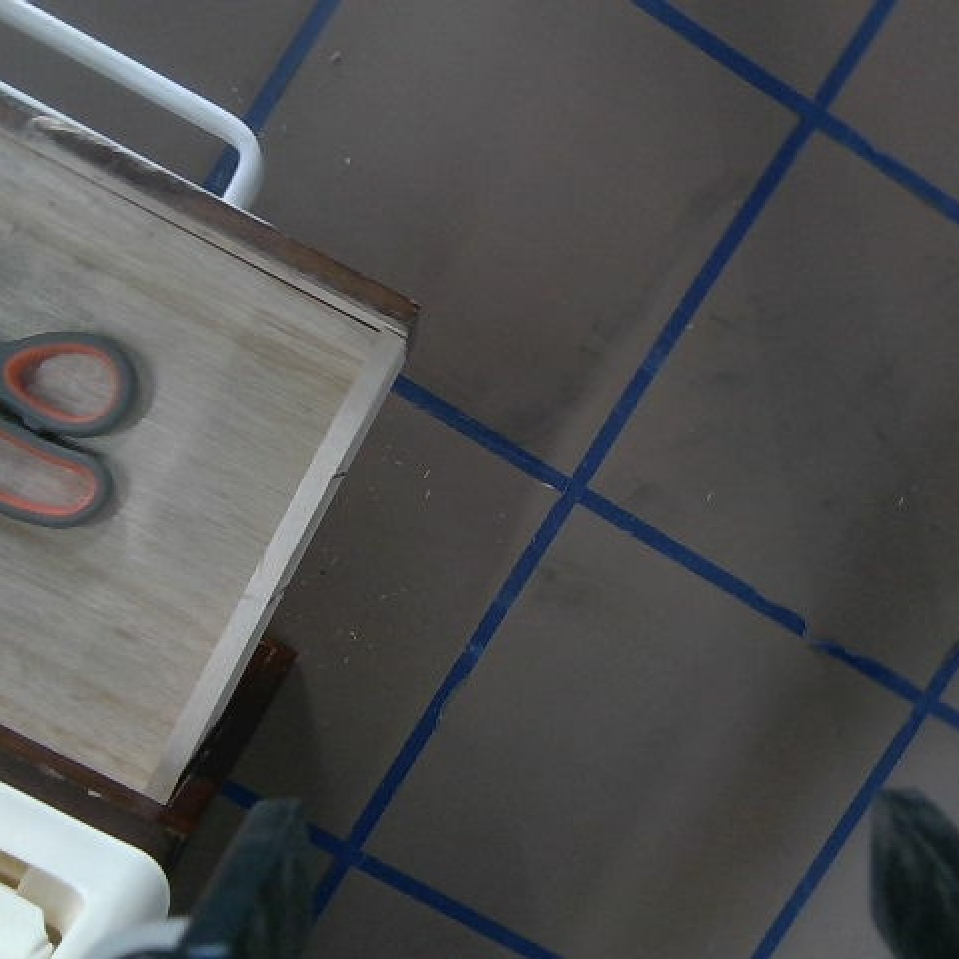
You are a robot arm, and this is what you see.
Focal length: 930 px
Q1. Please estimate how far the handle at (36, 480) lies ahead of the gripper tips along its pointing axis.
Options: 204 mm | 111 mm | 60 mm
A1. 204 mm

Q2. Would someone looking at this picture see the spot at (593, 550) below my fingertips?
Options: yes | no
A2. no

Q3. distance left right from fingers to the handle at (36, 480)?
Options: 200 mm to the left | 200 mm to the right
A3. 200 mm to the left

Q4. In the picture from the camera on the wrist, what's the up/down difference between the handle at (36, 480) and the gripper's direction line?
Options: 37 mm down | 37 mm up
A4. 37 mm up

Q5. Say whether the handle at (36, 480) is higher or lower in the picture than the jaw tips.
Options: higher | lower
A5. higher

